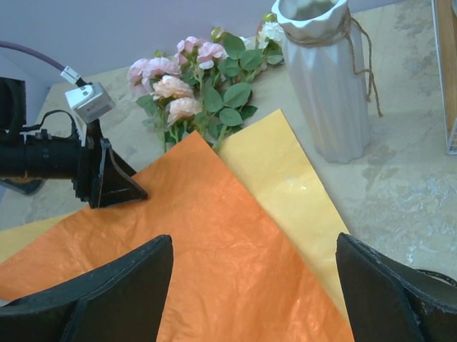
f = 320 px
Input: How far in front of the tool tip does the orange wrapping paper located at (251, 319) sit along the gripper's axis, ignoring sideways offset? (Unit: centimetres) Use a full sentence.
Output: Measured along the approach axis, the fingertips are short of the orange wrapping paper located at (251, 319) by 6.8 centimetres.
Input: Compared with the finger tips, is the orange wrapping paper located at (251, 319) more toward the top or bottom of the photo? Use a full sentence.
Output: The orange wrapping paper located at (251, 319) is closer to the bottom edge than the finger tips.
